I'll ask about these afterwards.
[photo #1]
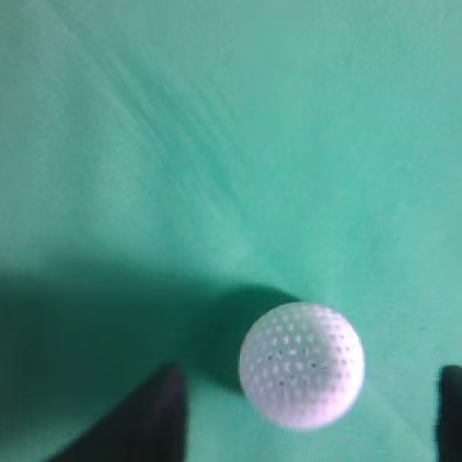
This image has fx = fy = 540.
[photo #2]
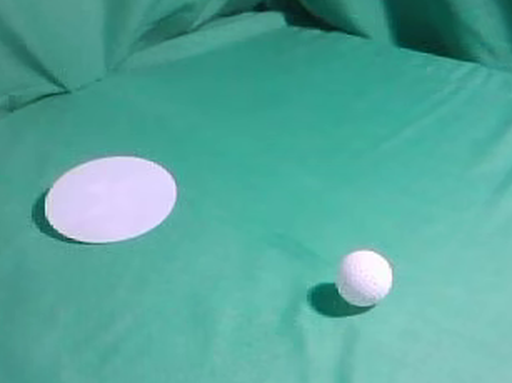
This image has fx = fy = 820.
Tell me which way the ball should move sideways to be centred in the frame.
left
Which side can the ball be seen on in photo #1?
right
